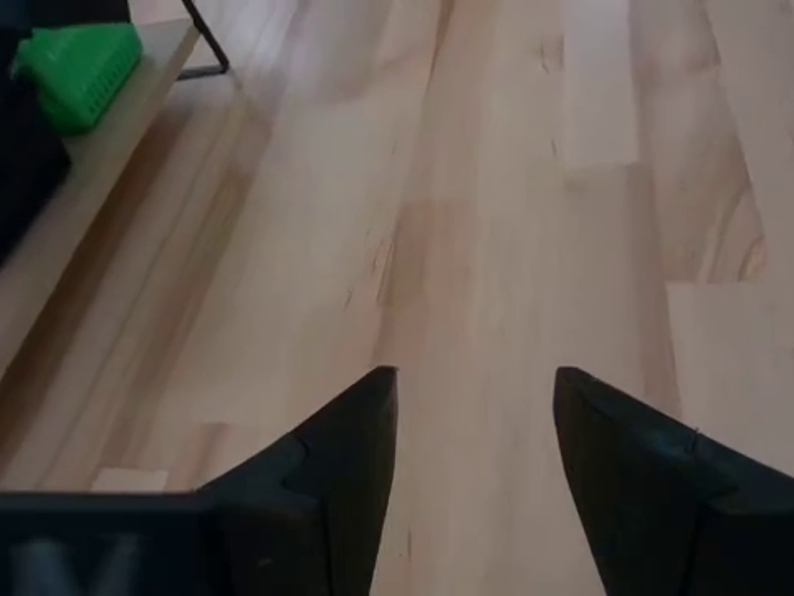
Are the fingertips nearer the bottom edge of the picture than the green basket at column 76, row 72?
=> Yes.
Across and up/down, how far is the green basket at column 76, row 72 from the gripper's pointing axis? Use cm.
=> Move the gripper 23.5 centimetres left and 7.9 centimetres up.
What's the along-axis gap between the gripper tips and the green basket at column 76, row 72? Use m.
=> 0.262 metres more.
